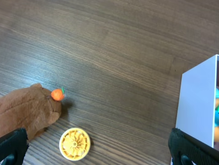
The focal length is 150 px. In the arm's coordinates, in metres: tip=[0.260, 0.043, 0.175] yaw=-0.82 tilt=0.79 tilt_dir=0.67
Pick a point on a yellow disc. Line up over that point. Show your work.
Yellow disc: at (74, 143)
Spot straight below the gripper: (89, 134)
Gap right in the image ≈ -0.026 m
Gap up in the image ≈ -0.014 m
Image right, in the arm's axes = (cos(yaw), sin(yaw)) = (cos(-0.82), sin(-0.82)) = (0.682, -0.731)
Image up, in the arm's axes = (-sin(yaw), cos(yaw)) = (0.731, 0.682)
Move = gap right · image right + gap up · image up = -0.026 · (0.682, -0.731) + (-0.014) · (0.731, 0.682) = (-0.028, 0.009) m
Target = tip + move = (0.260, 0.043) + (-0.028, 0.009) = (0.232, 0.052) m
Distance to move = √((-0.028)² + 0.009²) = 0.029 m
Lined up before the move (within 0.02 m)? 0.029 ≥ 0.02, so no
